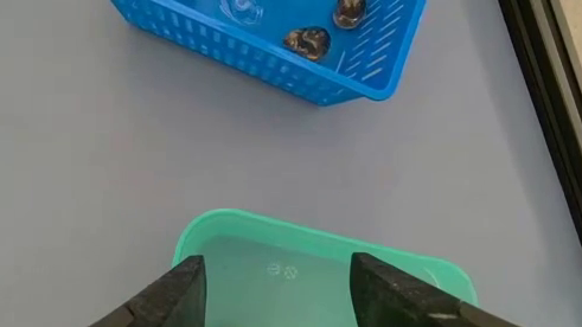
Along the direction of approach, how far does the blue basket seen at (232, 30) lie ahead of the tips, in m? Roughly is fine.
roughly 0.09 meters
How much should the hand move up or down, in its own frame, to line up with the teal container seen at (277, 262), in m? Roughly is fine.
0.04 meters down
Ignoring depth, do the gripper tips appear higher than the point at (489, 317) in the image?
yes
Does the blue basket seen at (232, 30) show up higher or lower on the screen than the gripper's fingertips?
higher
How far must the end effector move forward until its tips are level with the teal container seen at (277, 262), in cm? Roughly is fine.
roughly 10 centimeters
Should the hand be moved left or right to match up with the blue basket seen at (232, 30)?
left
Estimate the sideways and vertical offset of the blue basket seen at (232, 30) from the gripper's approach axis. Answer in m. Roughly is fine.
0.01 meters left, then 0.07 meters up
